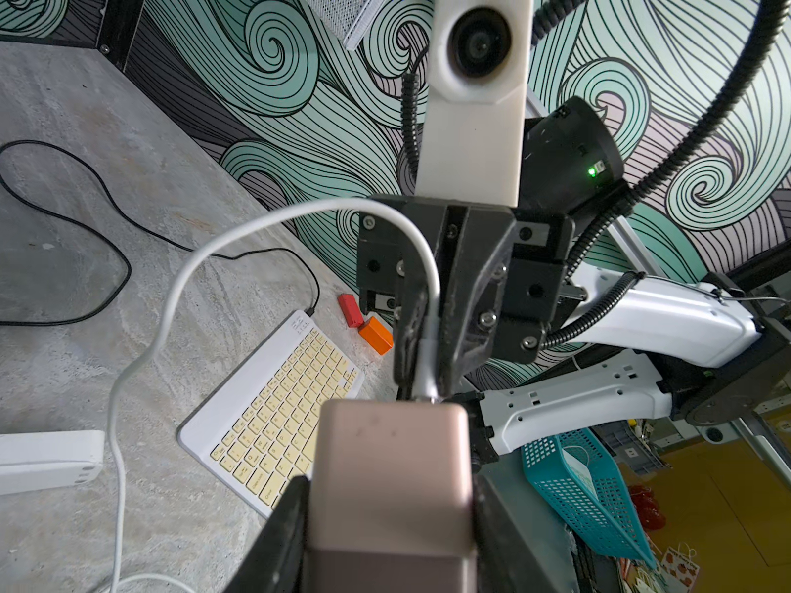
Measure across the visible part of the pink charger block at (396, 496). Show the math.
Physical size: about 4.2 cm
Opposite edges: (308, 496), (472, 496)
Size in the image = 472 - 308 = 164 px
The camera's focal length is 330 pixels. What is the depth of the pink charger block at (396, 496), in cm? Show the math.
Depth = focal length * physical size / size in the image = 330 * 4.2 / 164 = 8.5 cm
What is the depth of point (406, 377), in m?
0.108
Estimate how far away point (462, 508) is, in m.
0.083
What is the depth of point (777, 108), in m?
0.462
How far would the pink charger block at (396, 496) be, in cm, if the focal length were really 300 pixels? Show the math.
Depth = focal length * physical size / size in the image = 300 * 4.2 / 164 = 7.7 cm
